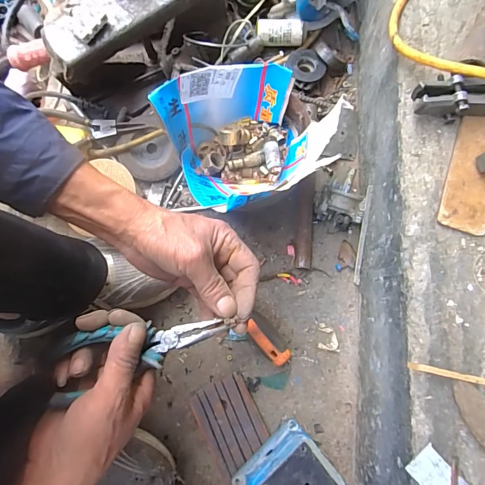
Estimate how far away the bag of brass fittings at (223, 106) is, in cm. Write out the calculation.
Endpoints: (185, 180), (352, 105)
Physical size ≈ 23.9 cm
Size in pixels = √((352 − 185)² + (180 − 105)²) = 183 px
Focal length ≈ 380 px
Distance from the camera = focal length × physical size / size in pixels = 380 × 23.9 / 183 = 49.6 cm
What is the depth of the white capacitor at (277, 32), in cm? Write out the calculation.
Endpoints: (256, 32), (303, 32)
Physical size ≈ 7.0 cm
Size in pixels = 303 − 256 = 47 px
Distance from the camera = focal length × physical size / size in pixels = 380 × 7.0 / 47 = 56.6 cm
